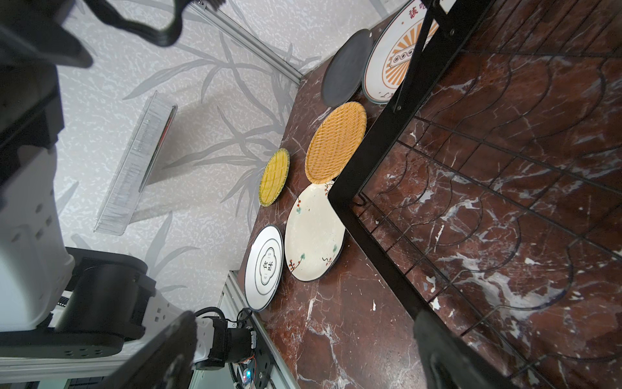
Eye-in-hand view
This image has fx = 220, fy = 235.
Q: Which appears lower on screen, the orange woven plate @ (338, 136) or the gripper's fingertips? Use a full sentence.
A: The gripper's fingertips are lower in the image.
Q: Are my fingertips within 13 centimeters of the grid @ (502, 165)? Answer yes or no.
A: No
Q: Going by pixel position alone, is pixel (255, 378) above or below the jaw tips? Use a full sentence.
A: In the photo, pixel (255, 378) is below the jaw tips.
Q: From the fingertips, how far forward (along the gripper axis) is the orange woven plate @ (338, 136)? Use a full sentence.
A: Projected onto the approach axis, the distance from the fingertips to the orange woven plate @ (338, 136) comes to 42.8 centimeters.
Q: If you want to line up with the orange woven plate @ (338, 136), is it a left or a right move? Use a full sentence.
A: The orange woven plate @ (338, 136) is positioned to the gripper's right.
